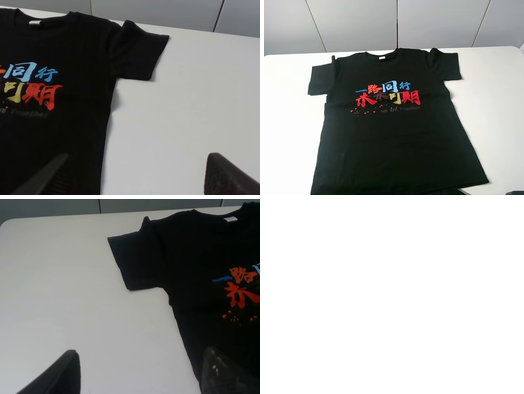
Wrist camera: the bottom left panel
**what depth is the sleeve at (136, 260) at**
0.484 metres

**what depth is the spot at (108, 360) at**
0.336 metres

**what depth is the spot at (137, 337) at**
0.362 metres

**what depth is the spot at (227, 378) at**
0.087 metres

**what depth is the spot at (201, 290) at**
0.417 metres

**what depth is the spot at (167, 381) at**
0.316 metres

